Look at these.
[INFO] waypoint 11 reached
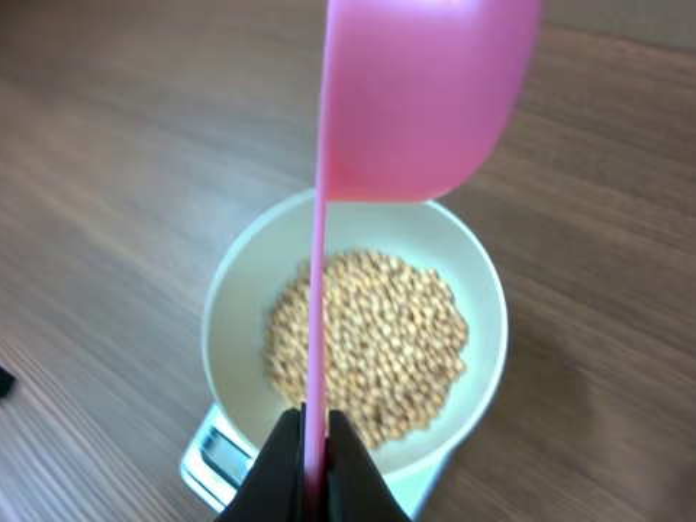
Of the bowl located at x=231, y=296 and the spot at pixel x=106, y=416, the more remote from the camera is the spot at pixel x=106, y=416.
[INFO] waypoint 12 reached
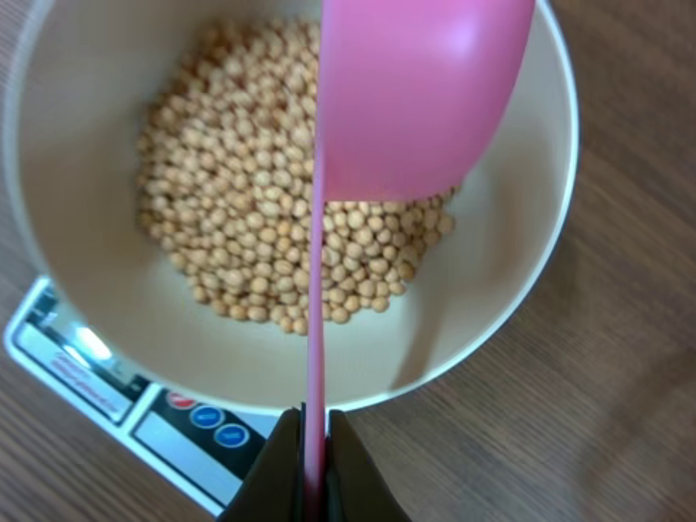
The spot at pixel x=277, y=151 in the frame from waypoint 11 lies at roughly 44 cm from the camera.
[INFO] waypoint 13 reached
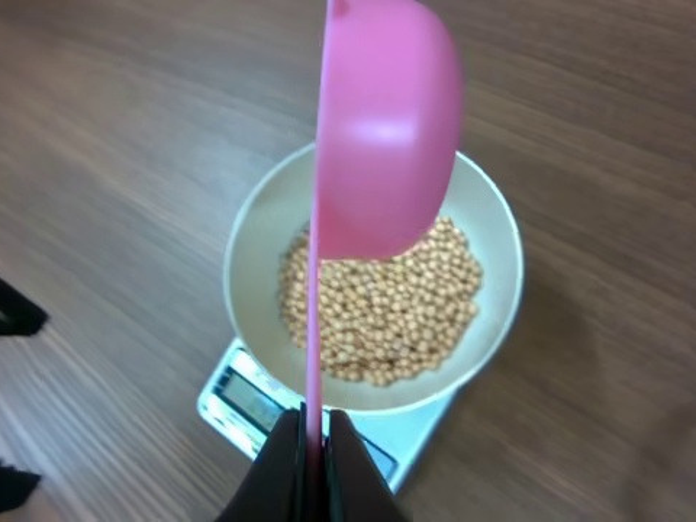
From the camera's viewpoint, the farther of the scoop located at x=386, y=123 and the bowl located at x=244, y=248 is the bowl.
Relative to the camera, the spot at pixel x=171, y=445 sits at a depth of 36 cm.
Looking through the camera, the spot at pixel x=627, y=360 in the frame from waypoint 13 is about 32 cm away.
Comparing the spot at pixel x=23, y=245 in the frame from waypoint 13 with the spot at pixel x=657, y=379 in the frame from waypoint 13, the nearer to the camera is the spot at pixel x=657, y=379 in the frame from waypoint 13.
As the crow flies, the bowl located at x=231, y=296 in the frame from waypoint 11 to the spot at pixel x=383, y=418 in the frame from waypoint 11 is 12 cm.
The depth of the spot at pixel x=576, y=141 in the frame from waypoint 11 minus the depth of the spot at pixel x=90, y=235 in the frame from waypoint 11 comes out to -7 cm.
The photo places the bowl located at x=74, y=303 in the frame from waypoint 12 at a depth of 13 cm.
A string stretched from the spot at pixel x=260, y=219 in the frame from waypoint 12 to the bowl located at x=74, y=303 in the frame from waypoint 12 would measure 7 cm.
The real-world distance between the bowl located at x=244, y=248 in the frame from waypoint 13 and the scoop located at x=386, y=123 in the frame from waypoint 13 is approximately 20 cm.
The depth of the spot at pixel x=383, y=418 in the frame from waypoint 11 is 28 cm.
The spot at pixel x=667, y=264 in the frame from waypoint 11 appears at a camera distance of 33 cm.
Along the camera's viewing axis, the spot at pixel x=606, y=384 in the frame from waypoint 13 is 32 cm out.
